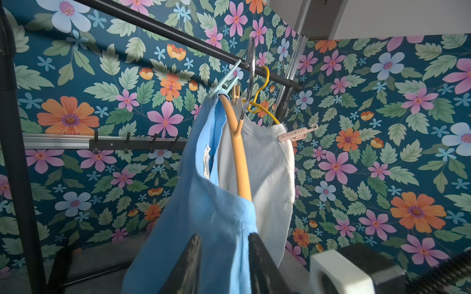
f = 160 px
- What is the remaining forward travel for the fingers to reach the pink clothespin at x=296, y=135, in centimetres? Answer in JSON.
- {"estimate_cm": 25.7}
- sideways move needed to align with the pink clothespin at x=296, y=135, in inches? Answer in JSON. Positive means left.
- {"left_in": -5.8}
